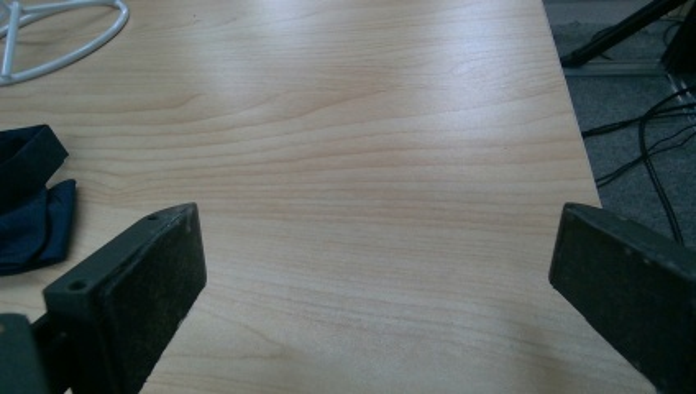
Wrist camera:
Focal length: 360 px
The direct distance between the surface at x=506, y=376 and the surface at x=23, y=302 works out to 176 millimetres.
Measured from the camera, the surface at x=506, y=376 is 99 millimetres away.
The image puts the surface at x=631, y=371 at a depth of 95 millimetres.
